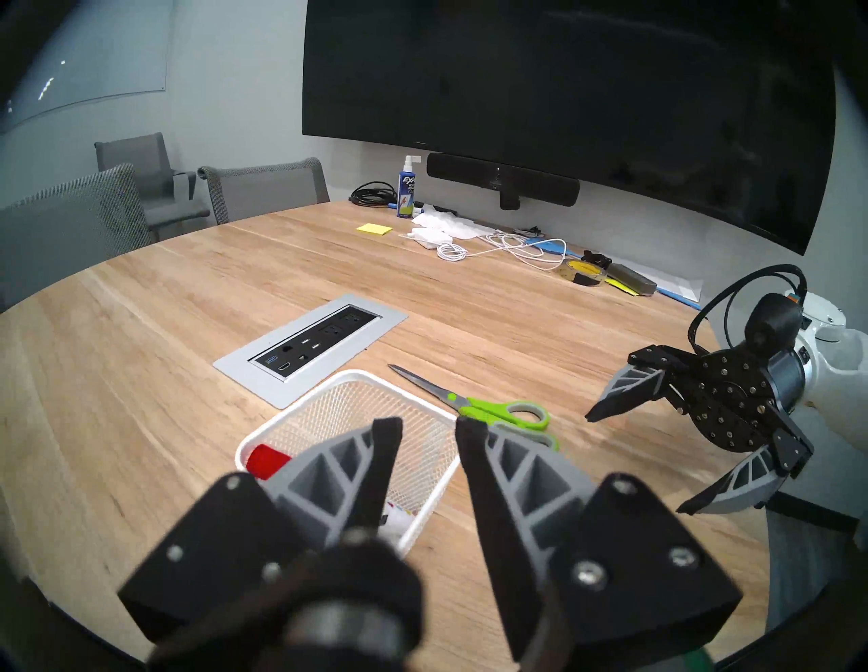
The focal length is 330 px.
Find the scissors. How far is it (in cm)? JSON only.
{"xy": [534, 428], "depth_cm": 32.9}
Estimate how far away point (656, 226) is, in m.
0.906
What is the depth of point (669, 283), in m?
0.851
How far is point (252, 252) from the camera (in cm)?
65.5
